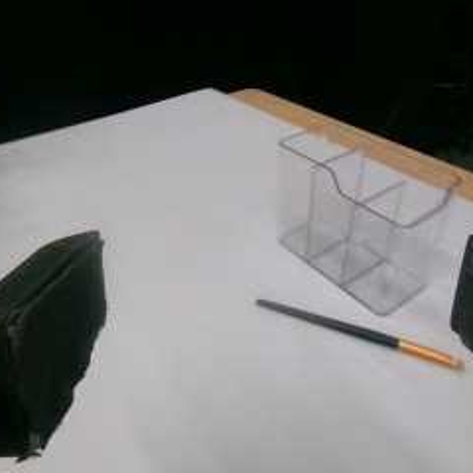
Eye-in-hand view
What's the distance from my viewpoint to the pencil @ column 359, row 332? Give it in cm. 31.4 cm
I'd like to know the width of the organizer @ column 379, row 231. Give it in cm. 13.8 cm
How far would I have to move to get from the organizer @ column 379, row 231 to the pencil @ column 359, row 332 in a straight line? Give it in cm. 7.6 cm
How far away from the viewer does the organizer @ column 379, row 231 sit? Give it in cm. 29.5 cm
